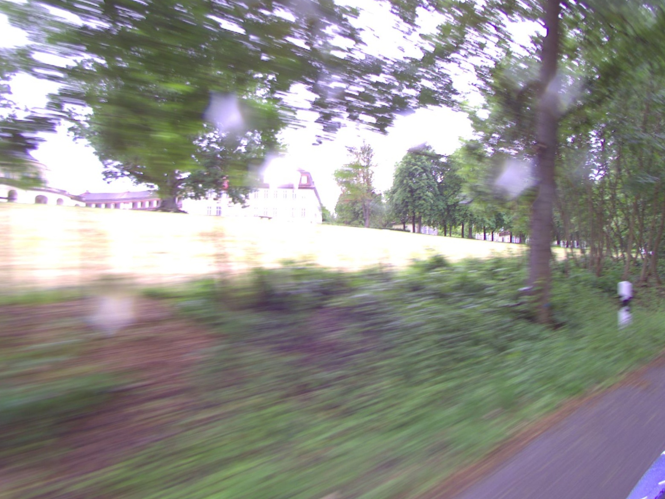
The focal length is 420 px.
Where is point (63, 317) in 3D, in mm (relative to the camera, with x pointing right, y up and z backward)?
(-3034, -745, -4834)

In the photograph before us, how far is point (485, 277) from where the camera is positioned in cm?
971

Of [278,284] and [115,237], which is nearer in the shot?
[278,284]

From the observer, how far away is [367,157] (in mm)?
8769

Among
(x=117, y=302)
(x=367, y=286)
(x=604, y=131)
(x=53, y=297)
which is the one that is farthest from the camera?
(x=604, y=131)

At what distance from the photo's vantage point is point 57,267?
916cm

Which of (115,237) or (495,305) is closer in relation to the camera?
(495,305)

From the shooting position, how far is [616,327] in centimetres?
806

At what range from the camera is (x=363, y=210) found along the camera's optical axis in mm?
76813

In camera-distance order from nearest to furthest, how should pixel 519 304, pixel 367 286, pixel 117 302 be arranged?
pixel 117 302, pixel 367 286, pixel 519 304

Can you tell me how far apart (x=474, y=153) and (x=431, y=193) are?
6054 cm

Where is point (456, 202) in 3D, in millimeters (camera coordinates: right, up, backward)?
(21322, 7796, -72640)

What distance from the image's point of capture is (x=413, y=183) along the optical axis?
71474mm

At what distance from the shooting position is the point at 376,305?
6.86 meters

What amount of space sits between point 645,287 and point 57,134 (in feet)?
54.0

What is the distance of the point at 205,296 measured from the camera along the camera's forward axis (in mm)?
6487

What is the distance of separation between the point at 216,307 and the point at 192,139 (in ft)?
12.3

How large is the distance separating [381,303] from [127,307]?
3.65 meters

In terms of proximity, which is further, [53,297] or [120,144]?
[120,144]

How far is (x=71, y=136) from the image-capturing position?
6.36 m

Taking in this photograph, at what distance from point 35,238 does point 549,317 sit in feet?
51.2

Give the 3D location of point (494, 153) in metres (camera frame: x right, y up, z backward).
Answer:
(4.63, 2.63, -12.03)

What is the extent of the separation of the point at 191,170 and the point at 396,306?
190 inches
